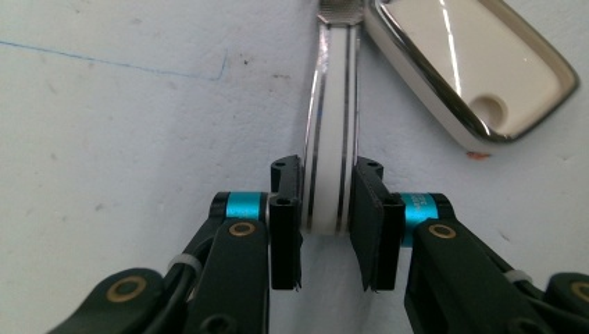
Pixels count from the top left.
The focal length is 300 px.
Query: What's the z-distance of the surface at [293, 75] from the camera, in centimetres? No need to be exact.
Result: I'd estimate 12 cm.
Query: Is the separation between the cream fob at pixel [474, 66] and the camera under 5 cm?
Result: Nope
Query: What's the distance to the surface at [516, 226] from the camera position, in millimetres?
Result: That's 106 mm.
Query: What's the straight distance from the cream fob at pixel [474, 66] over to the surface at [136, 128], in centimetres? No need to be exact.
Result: I'd say 13 cm.
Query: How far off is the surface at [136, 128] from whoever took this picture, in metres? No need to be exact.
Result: Its depth is about 0.12 m.
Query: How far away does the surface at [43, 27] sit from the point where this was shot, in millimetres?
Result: Estimated at 133 mm.
